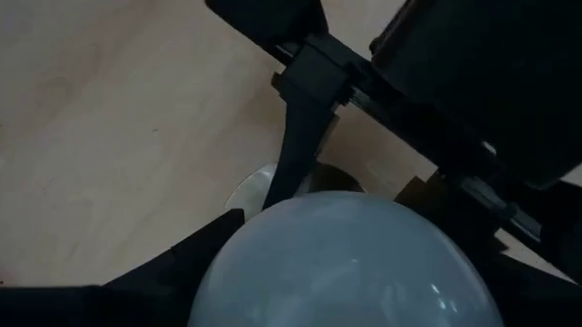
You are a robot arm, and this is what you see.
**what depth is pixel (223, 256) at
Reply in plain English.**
Relative to the camera, pixel (223, 256) sits at a depth of 6.9 centimetres.

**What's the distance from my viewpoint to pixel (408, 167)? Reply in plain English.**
Pixel (408, 167) appears at a camera distance of 21.1 centimetres.

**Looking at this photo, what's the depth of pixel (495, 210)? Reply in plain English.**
Pixel (495, 210) appears at a camera distance of 11.8 centimetres.

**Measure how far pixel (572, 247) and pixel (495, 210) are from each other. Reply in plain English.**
The distance separating pixel (572, 247) and pixel (495, 210) is roughly 2.4 centimetres.

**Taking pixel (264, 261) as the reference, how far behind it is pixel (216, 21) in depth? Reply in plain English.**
The extra depth of pixel (216, 21) over pixel (264, 261) is 14.9 centimetres.

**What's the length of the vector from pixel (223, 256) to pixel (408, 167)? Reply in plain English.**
Taking depth into account, pixel (223, 256) and pixel (408, 167) are 17.0 centimetres apart.

